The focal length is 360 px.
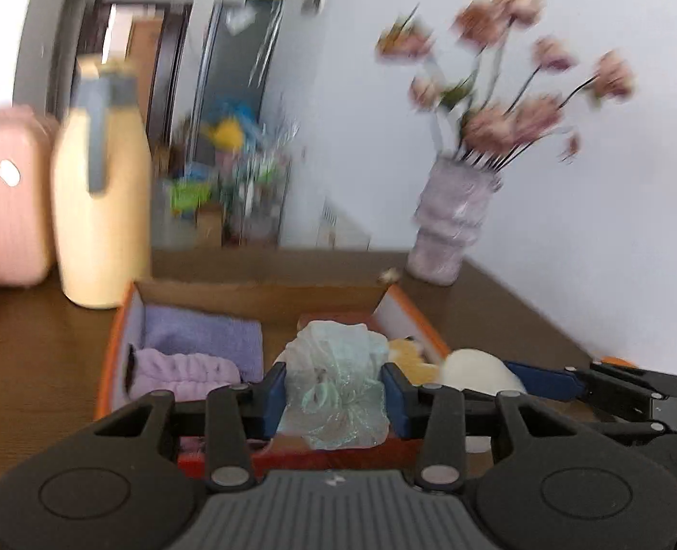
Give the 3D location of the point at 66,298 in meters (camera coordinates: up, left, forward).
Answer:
(-0.031, 0.378, 0.394)

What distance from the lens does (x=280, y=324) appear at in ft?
1.469

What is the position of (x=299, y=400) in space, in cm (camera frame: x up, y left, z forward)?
(-4.9, 1.5, 13.4)

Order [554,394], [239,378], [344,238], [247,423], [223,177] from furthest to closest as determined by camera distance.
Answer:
[223,177]
[344,238]
[239,378]
[554,394]
[247,423]

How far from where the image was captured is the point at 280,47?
7.685 feet

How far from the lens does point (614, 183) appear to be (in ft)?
1.710

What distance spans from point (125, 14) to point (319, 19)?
3.349 meters

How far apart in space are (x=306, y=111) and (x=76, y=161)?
178.8cm

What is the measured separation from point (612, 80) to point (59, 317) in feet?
2.815

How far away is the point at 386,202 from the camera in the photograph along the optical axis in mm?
1261

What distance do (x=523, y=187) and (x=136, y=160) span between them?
0.760 meters

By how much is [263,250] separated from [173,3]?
14.586ft

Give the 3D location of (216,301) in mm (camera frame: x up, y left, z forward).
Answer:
(-31, 143, 404)

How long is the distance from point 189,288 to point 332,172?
1.335 m

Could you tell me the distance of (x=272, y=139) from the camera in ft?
7.873

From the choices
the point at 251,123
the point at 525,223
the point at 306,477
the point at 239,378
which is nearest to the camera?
the point at 306,477

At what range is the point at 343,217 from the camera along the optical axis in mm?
1508

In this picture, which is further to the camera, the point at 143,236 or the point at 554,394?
the point at 143,236

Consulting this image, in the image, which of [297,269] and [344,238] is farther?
[344,238]

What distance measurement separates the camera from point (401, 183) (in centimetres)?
118.1

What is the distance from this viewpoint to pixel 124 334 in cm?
29.1

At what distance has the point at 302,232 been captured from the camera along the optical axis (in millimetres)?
1926

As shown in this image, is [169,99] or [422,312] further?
[169,99]
